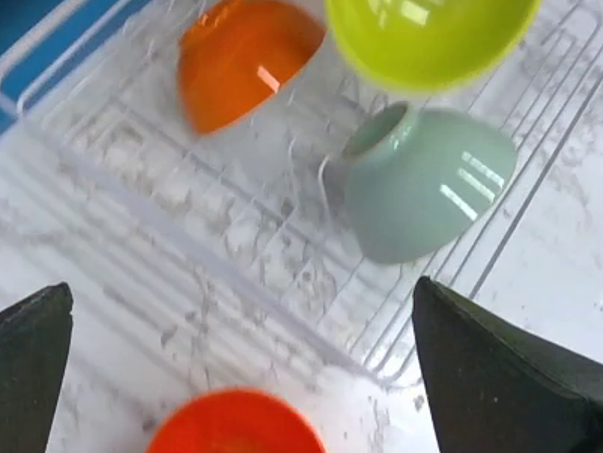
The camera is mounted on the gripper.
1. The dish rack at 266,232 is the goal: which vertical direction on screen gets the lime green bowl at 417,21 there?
down
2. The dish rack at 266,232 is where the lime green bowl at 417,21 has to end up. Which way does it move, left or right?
left
